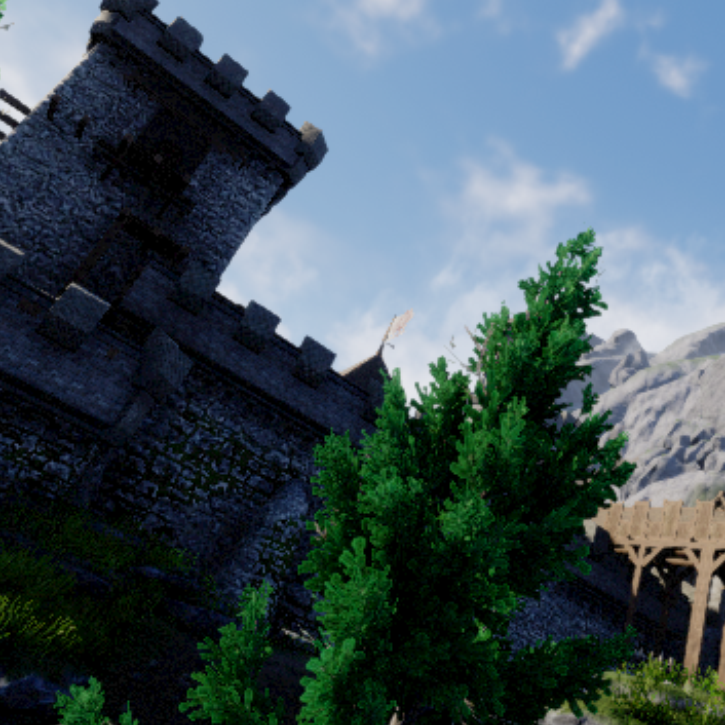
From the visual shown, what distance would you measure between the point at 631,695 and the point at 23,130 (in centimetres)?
2996

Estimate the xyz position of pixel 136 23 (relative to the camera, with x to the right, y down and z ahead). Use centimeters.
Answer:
(-1020, -1579, 3160)

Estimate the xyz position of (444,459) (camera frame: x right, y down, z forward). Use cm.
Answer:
(78, 86, 595)

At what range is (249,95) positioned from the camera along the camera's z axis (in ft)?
111

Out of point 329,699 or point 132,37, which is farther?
point 132,37

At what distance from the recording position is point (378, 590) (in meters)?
3.91

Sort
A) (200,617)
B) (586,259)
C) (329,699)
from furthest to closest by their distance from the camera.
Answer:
1. (200,617)
2. (586,259)
3. (329,699)

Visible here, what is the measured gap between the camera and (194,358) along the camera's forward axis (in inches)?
1119

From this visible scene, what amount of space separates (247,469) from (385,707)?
25.9 meters

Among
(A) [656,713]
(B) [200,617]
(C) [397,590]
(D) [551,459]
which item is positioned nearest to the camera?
(C) [397,590]

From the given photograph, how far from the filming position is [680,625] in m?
39.4

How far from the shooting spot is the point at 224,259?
32150 mm

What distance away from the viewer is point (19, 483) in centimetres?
2273

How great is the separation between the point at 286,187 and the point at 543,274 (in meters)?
30.5

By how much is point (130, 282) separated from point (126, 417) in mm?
6325

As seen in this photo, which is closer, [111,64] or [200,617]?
[200,617]

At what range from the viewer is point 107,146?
98.5ft

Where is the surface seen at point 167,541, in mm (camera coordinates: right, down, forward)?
(-6745, 6338, 25348)

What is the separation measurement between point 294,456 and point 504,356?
25.1 meters

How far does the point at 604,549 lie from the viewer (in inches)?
1445

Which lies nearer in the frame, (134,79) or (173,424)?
(173,424)

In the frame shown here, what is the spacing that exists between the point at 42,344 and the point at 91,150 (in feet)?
36.3

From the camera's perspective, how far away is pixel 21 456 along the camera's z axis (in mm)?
22865
